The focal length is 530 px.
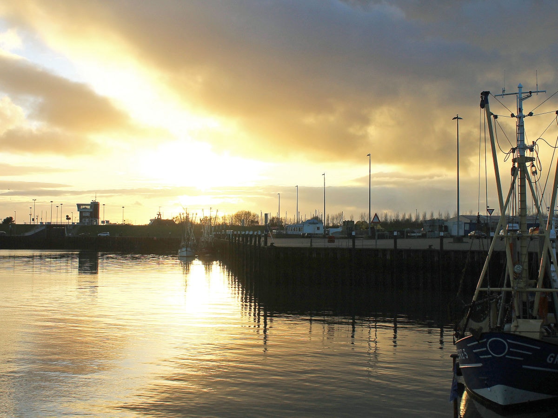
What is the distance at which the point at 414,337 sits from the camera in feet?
77.1

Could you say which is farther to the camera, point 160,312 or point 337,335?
point 160,312

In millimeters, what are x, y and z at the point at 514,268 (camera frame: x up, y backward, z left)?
(-1695, -15148, -6694)

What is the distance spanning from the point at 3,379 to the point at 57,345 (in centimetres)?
468

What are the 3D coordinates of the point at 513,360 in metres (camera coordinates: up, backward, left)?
(-3.68, -12.98, -5.69)

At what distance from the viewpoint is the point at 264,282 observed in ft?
145

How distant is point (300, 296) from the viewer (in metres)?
36.2

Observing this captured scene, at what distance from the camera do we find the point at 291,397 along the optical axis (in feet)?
48.9

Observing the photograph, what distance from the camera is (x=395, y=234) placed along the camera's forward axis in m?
37.0

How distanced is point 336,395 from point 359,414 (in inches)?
54.9

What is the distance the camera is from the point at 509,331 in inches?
570

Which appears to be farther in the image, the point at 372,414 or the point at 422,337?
the point at 422,337

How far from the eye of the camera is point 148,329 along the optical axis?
24875mm

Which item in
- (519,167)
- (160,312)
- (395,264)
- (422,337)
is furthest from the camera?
(395,264)

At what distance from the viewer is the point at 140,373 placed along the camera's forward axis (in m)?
17.4

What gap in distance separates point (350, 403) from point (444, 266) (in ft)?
75.9

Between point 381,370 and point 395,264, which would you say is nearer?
point 381,370

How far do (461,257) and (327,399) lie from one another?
23211 millimetres

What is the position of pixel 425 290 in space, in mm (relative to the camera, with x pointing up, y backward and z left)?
(-5487, -35906, -9864)

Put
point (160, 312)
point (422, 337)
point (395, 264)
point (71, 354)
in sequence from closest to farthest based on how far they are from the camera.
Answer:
1. point (71, 354)
2. point (422, 337)
3. point (160, 312)
4. point (395, 264)

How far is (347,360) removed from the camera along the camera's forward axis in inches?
749

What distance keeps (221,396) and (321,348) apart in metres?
6.91

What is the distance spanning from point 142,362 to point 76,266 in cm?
5177
